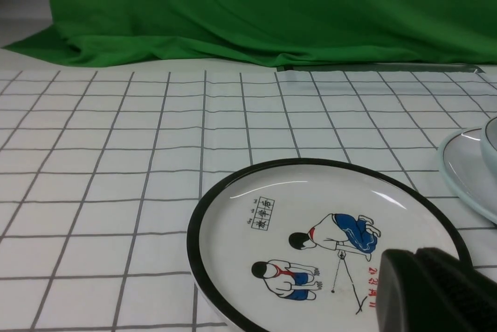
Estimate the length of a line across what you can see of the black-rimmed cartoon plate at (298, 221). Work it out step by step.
True span ~ 18.6 cm
Opposite edges: (187, 247), (465, 247)
Apparent span = 465 - 187 = 278 px
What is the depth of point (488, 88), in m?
0.558
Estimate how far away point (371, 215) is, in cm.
33.1
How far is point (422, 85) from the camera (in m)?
0.559
